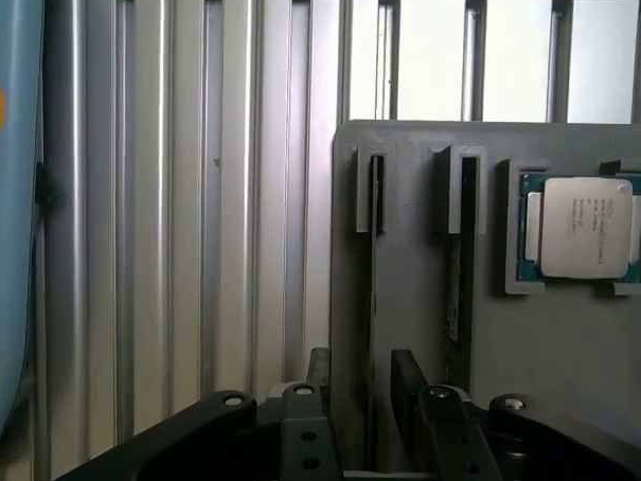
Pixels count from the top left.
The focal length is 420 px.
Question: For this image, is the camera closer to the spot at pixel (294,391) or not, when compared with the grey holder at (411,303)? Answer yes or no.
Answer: Yes

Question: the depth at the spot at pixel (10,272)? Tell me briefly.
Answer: Looks like 159 mm.

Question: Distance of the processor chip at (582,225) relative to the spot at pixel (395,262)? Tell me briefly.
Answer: The distance is about 79 mm.

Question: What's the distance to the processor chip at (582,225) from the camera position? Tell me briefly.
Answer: The camera is 171 mm from the processor chip at (582,225).

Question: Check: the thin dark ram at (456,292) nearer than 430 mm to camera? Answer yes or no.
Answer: Yes

